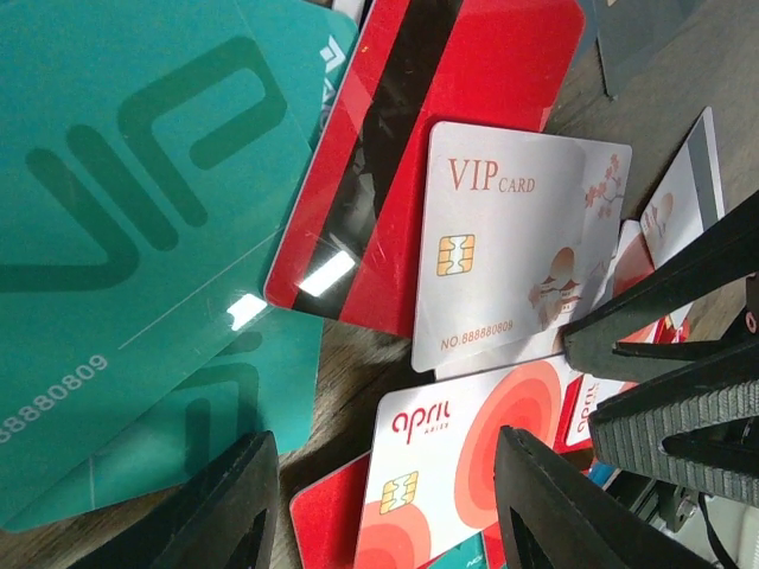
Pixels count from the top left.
The white VIP card at pixel column 522, row 249 sits 6.2 cm from the gripper's fingertips.
Distance from the claw tips to the red circle at pixel column 517, row 415 is estimated at 6.1 cm.
Pointing the fingers straight at the red card at pixel column 474, row 83 calls for a shift of 1.8 cm right and 7.0 cm up.
The camera sees the red card at pixel column 474, row 83 at a depth of 9.6 cm.
